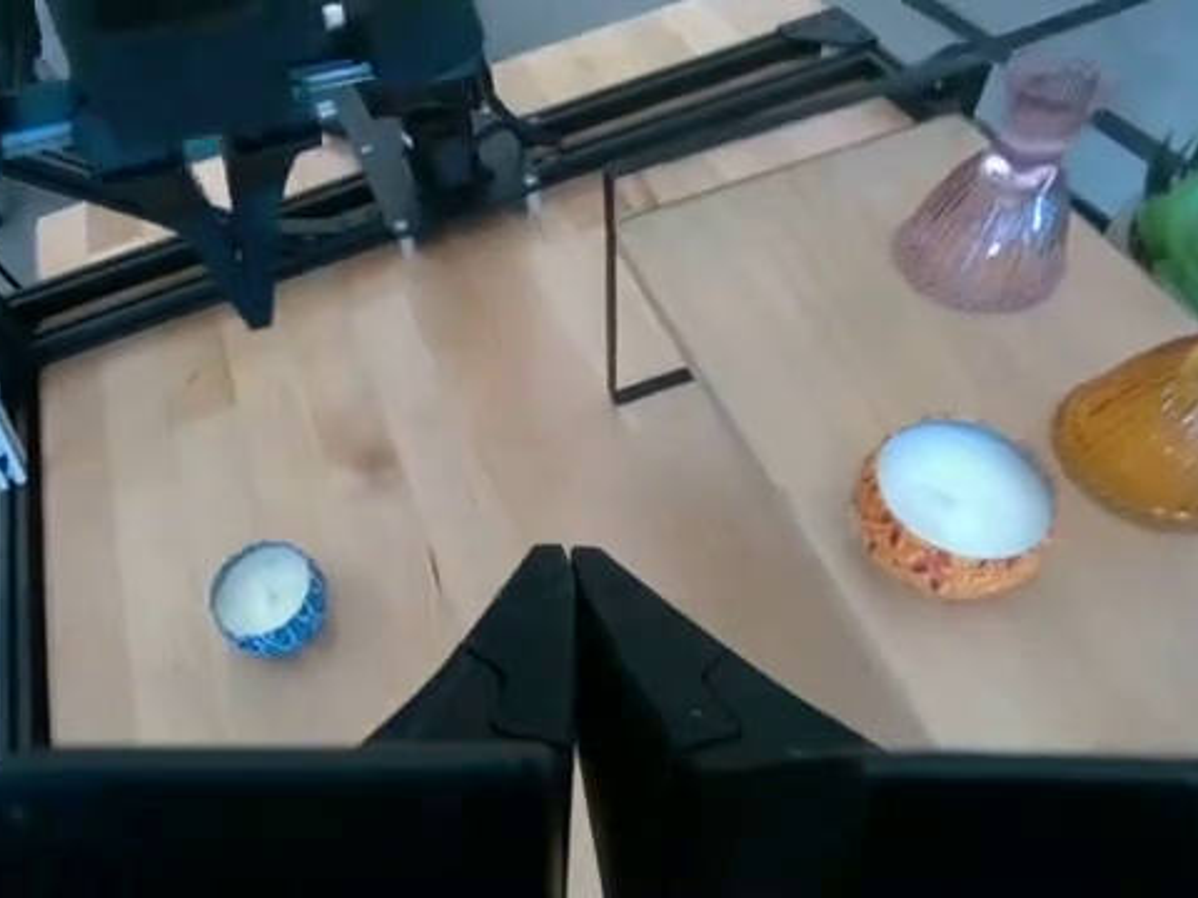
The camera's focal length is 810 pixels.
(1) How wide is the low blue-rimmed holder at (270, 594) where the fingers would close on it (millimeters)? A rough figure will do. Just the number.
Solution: 64
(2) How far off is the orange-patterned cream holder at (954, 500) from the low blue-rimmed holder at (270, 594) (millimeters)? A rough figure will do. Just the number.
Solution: 333
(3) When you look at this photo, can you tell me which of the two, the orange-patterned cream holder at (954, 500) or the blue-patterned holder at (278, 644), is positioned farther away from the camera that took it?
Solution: blue-patterned holder
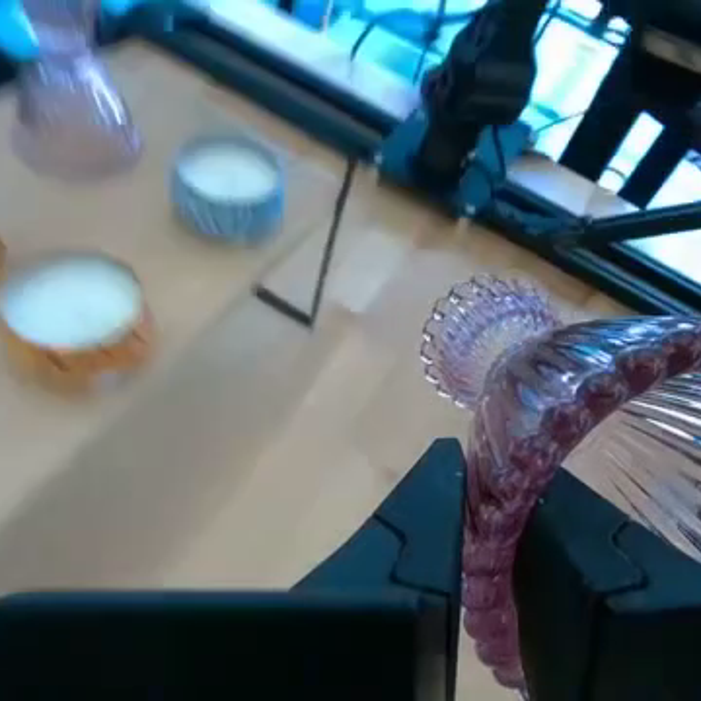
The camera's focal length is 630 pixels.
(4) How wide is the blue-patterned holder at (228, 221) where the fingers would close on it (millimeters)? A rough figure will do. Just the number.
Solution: 58
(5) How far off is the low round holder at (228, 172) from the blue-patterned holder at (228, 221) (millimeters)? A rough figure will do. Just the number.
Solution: 35
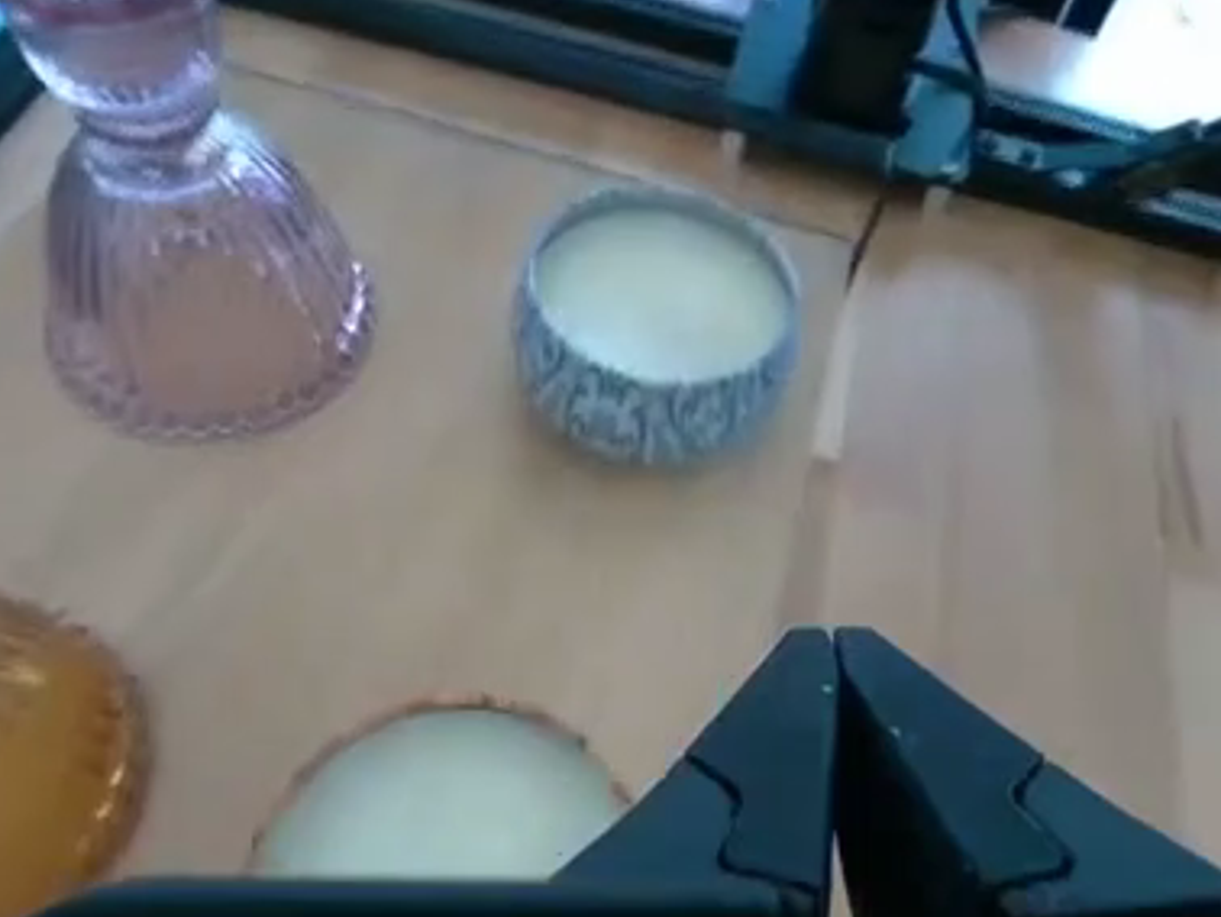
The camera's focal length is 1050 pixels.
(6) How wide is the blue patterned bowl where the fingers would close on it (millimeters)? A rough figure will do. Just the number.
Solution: 59
